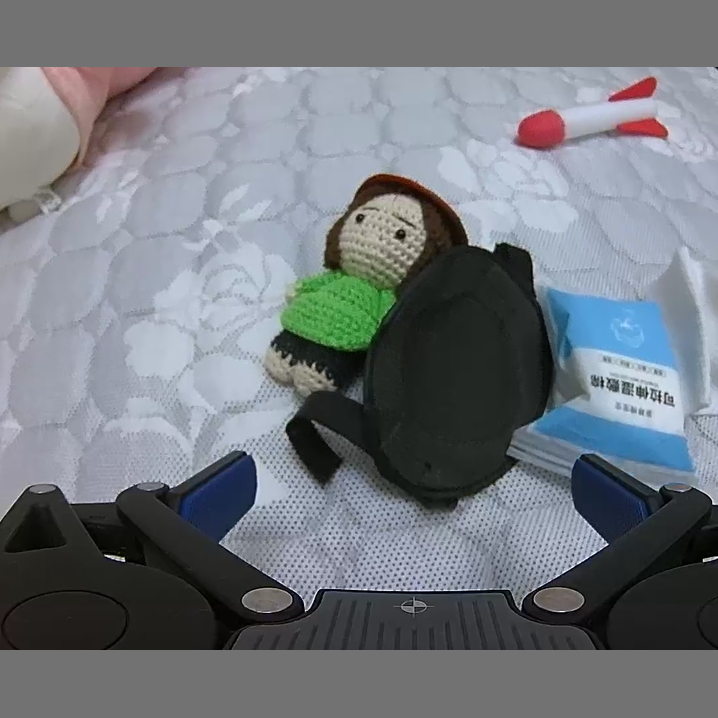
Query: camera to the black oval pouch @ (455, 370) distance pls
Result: 8.9 in
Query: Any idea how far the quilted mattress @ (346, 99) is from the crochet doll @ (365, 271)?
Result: 10.1 in
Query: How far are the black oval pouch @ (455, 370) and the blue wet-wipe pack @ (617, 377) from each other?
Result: 3.0 in
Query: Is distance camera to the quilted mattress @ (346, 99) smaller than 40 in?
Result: yes
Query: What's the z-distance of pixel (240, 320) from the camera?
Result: 11.2 in
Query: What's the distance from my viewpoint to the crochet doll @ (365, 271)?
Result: 9.8 in
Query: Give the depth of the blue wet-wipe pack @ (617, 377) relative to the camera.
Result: 8.0 in
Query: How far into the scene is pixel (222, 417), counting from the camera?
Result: 9.9 in
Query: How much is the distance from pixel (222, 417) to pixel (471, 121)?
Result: 12.7 in
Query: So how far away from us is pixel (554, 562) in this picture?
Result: 8.1 in
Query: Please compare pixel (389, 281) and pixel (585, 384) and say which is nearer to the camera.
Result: pixel (585, 384)
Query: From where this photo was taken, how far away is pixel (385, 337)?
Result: 8.5 in
